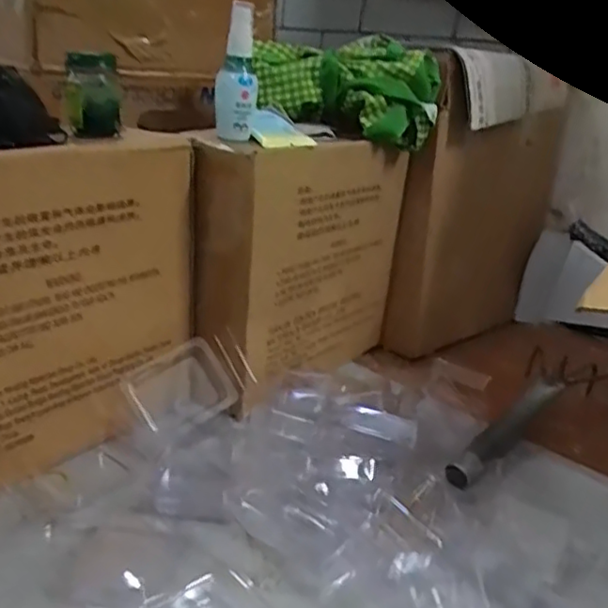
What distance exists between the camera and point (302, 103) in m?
0.720

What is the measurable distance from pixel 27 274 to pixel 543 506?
0.478m

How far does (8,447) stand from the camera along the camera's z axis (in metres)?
0.534

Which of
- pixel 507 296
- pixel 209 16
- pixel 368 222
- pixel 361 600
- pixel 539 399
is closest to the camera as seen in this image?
pixel 361 600

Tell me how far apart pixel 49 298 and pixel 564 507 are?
1.559 feet

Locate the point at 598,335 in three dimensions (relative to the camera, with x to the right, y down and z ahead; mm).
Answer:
(474, 51, 1032)

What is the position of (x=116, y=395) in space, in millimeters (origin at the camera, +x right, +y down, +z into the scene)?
(-176, 86, 608)

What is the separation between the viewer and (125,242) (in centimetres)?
58.0

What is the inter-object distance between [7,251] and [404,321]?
0.511 m

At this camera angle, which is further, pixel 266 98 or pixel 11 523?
pixel 266 98

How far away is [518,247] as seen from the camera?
0.990 m

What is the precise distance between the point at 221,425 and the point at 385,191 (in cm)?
34.2

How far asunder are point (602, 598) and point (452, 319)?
470 mm

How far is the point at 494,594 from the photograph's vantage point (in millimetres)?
447

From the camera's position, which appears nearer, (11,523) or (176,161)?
(11,523)

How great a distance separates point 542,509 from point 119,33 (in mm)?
667

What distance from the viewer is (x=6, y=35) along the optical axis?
75.7 centimetres

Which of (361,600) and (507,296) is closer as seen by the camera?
(361,600)

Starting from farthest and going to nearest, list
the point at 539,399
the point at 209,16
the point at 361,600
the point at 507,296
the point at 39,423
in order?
the point at 507,296 → the point at 209,16 → the point at 539,399 → the point at 39,423 → the point at 361,600

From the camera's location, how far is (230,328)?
63.9 cm

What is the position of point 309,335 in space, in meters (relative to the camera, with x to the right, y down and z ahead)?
(0.006, 0.035, 0.726)

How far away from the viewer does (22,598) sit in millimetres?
428

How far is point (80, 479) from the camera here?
21.97 inches
